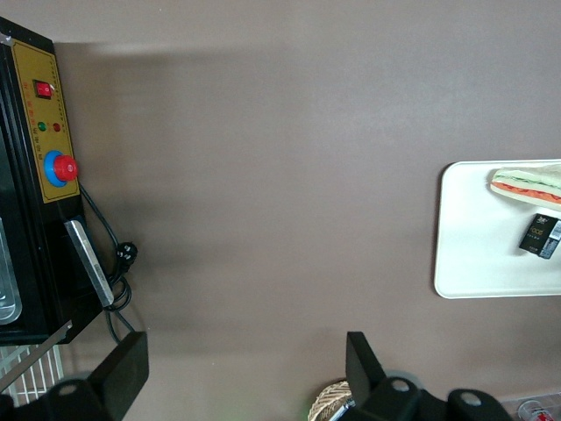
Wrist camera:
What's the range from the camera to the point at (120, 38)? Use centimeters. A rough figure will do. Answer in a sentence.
The estimated depth of the point at (120, 38) from the camera is 55 cm.
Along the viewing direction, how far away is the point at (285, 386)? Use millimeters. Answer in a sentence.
Relative to the camera, the point at (285, 386) sits at a depth of 684 mm.
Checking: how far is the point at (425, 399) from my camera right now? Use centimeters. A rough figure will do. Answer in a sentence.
From the lens, the point at (425, 399) is about 10 cm away.
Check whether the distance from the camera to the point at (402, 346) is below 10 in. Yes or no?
No.
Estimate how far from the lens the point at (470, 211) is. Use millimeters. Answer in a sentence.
Relative to the camera, the point at (470, 211) sits at a depth of 608 mm.
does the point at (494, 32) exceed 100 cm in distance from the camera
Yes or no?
No.
